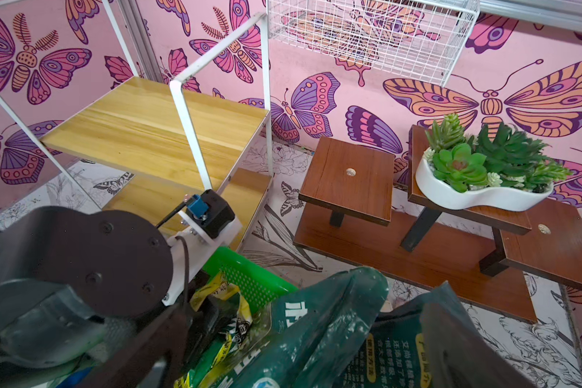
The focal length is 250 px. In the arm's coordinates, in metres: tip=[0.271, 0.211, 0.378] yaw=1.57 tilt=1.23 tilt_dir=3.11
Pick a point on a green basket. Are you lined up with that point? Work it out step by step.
Green basket: pixel (261, 287)
Where the gripper would land if lowered vertically: (292, 380)
Offset right in the picture ≈ -0.050 m
Offset up in the picture ≈ 0.126 m
Picture right, in the arm's axes = (cos(yaw), sin(yaw)) = (cos(1.57), sin(1.57)) = (0.001, 1.000)
Picture up, in the arm's axes = (-sin(yaw), cos(yaw)) = (-1.000, 0.001)
Move = offset right · picture right + offset up · picture up = -0.050 · (0.001, 1.000) + 0.126 · (-1.000, 0.001) = (-0.126, -0.050) m
New position = tip + move = (0.271, 0.211) + (-0.126, -0.050) = (0.145, 0.161) m
Length of the move = √((-0.126)² + (-0.050)²) = 0.136 m
Lined up (within 0.02 m)? 0.136 ≥ 0.02, so no
